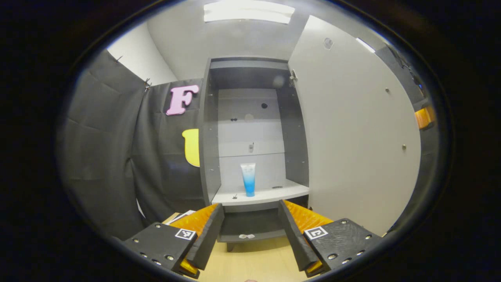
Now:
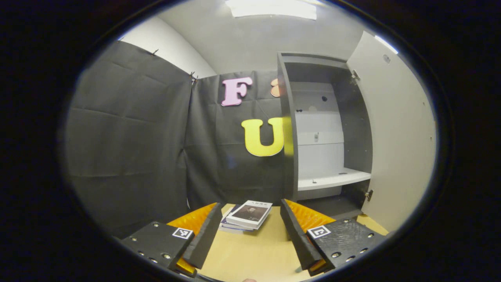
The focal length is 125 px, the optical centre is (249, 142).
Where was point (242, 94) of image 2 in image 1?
[187, 102]
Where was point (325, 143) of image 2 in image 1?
[261, 154]
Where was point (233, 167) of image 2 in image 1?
[174, 178]
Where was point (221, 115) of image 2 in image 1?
[164, 125]
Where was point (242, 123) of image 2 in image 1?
[183, 133]
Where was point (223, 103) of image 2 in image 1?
[167, 112]
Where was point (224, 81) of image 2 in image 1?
[172, 89]
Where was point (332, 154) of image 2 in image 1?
[270, 166]
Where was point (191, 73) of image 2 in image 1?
[146, 80]
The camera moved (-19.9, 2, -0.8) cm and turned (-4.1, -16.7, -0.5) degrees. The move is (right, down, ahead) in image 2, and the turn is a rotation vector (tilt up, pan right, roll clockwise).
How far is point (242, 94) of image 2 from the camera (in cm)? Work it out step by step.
Same point in image 1: (187, 102)
Lens distortion: too large to triangulate
Depth by eye ≈ 106.9 cm
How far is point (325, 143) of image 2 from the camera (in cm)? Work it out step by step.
Same point in image 1: (261, 154)
Lens distortion: too large to triangulate
Depth by eye ≈ 65.7 cm
